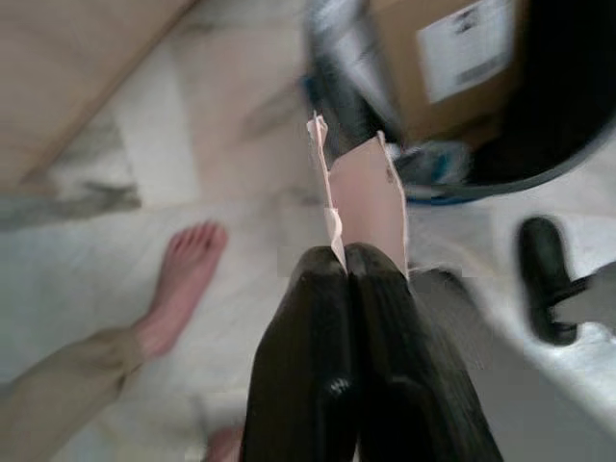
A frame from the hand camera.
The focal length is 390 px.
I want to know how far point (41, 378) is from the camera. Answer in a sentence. It's roughly 16.9 in from the lens.
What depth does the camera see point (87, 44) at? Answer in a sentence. It's 19.2 in away.
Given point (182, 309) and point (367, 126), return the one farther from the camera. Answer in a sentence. Point (182, 309), it's more distant.
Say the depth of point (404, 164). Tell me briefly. Close to 17.9 in.
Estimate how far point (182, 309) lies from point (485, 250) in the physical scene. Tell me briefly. Roughly 18.9 in.
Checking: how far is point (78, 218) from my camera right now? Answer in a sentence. Point (78, 218) sits about 27.4 in away.
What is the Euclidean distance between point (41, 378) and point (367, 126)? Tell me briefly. Straight line: 17.9 in.
